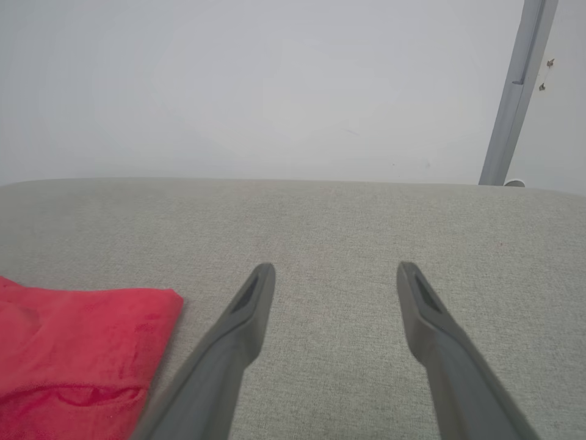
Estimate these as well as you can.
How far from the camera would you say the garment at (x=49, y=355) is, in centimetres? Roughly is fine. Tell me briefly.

The range from the camera to the garment at (x=49, y=355) is 20 centimetres.

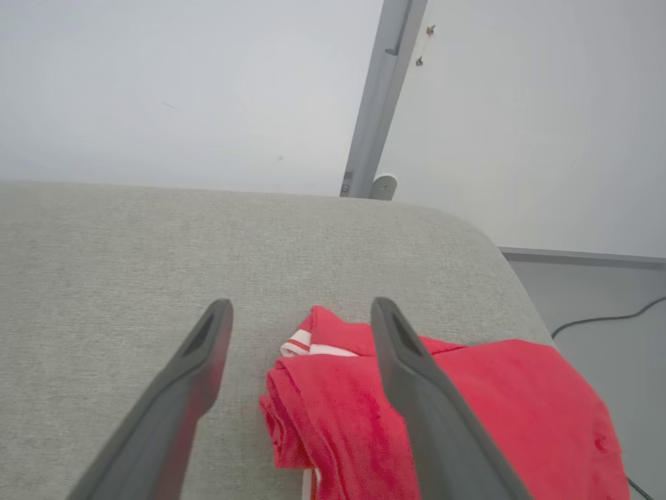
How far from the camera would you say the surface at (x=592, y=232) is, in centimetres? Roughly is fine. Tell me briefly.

The range from the camera to the surface at (x=592, y=232) is 95 centimetres.

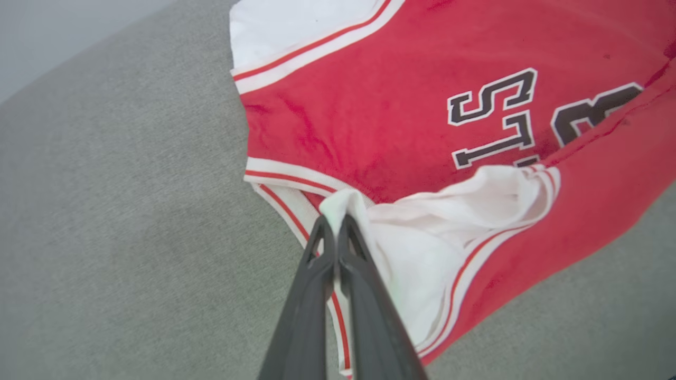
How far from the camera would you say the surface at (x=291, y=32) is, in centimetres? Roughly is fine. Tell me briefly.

The range from the camera to the surface at (x=291, y=32) is 23 centimetres.

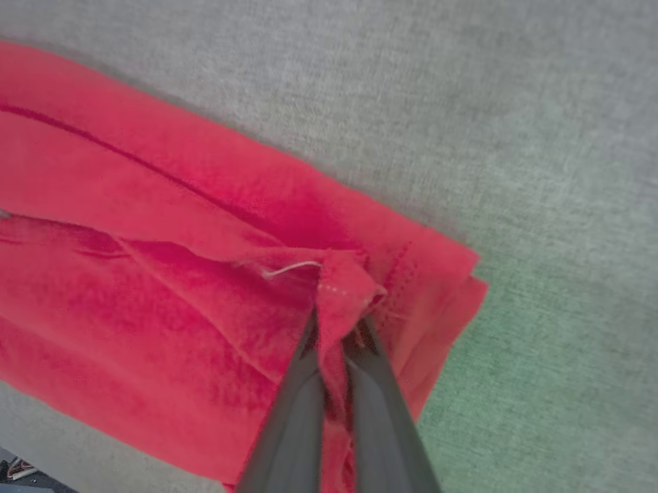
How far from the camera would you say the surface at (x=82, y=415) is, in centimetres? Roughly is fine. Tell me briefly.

The range from the camera to the surface at (x=82, y=415) is 15 centimetres.

